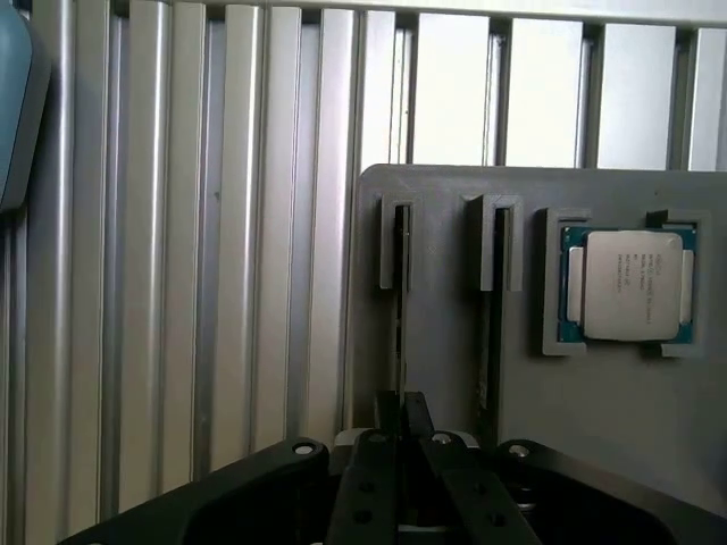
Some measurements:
<question>How far into the scene is the point at (x=34, y=246), counting from the camera? Answer in centimetres. Return JSON.</question>
<answer>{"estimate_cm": 19}</answer>
<question>From this vantage point, how far off is the point at (x=407, y=53)? Answer in centimetres. Return JSON.</question>
<answer>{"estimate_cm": 19}</answer>
<question>Depth reading at the point at (x=103, y=395)? Answer in centimetres. Return JSON.</question>
<answer>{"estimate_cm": 19}</answer>
<question>Camera distance of the point at (x=300, y=258)? Answer in centimetres. Return JSON.</question>
<answer>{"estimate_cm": 19}</answer>
<question>How much distance lies between the point at (x=618, y=315) and the point at (x=103, y=395), point to point? Answer in centimetres. Return JSON.</question>
<answer>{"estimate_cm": 21}</answer>
<question>What's the distance from my viewpoint to the point at (x=145, y=181)? Answer in centimetres. Return JSON.</question>
<answer>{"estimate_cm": 19}</answer>
